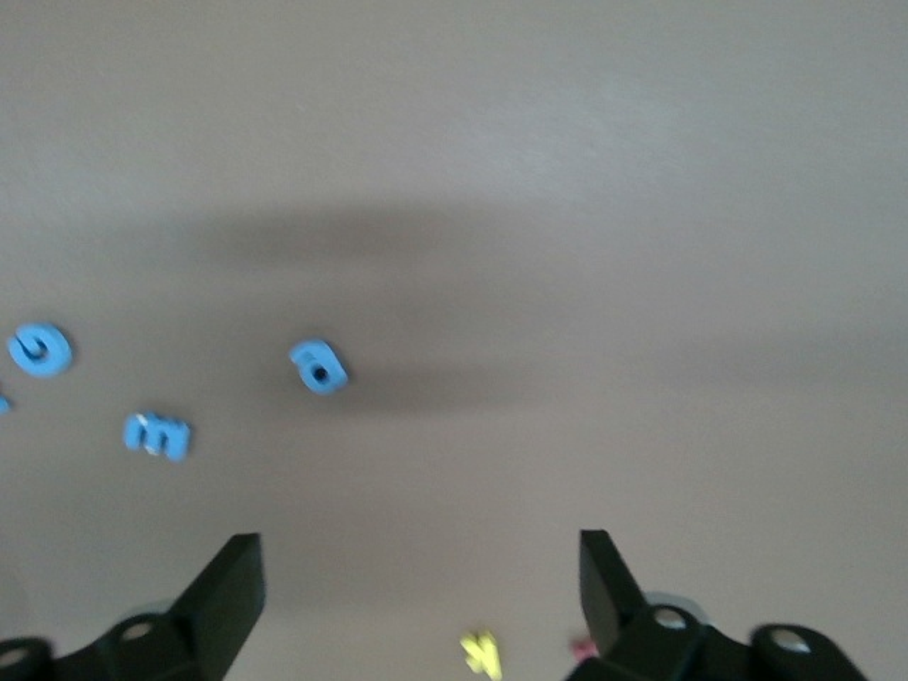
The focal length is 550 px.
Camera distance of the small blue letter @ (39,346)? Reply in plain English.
From the lens, the small blue letter @ (39,346) is about 33.8 cm away.
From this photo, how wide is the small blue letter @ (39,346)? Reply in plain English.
The small blue letter @ (39,346) has a width of 3.8 cm.
